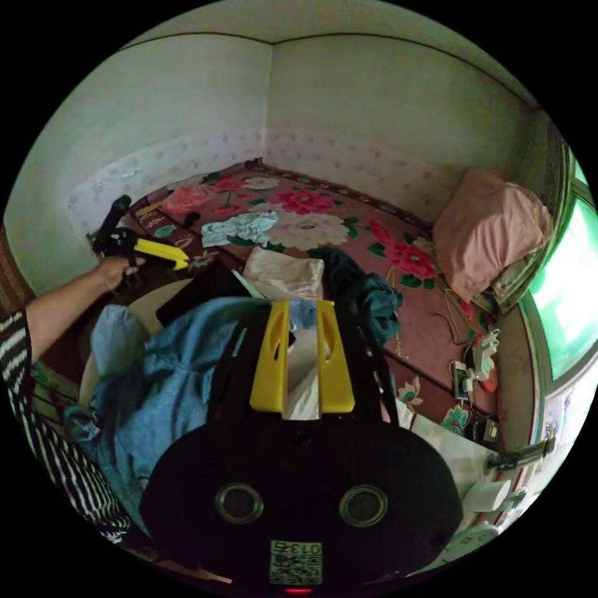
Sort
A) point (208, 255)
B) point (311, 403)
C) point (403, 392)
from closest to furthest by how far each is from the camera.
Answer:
1. point (311, 403)
2. point (403, 392)
3. point (208, 255)

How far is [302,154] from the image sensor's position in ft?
5.641

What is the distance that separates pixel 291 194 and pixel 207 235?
928 mm

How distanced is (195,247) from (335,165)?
71.15 inches

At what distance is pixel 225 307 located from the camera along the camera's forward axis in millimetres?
458

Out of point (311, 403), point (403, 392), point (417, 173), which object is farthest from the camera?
point (417, 173)

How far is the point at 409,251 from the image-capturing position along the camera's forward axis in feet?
3.631

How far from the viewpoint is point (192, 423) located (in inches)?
12.60

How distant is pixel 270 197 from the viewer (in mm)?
1353

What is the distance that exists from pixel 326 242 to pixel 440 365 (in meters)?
0.893

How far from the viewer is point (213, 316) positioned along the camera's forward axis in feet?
1.457

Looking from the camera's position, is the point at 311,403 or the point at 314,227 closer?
the point at 311,403

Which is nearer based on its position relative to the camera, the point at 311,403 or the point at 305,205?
the point at 311,403

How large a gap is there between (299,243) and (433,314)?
84.3 centimetres

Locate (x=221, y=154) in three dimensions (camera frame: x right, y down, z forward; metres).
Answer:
(-0.952, -1.811, 1.525)

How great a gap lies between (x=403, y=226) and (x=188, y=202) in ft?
6.078

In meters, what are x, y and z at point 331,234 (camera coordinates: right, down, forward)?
(0.203, -0.457, 1.082)

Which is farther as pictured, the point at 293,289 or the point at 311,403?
the point at 293,289

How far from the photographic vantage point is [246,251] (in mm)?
862

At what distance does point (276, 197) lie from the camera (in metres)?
1.361

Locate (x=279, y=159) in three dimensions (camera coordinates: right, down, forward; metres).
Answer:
(-0.287, -1.974, 1.899)

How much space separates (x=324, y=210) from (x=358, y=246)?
51.7 centimetres

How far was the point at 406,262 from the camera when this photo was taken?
1.017 meters
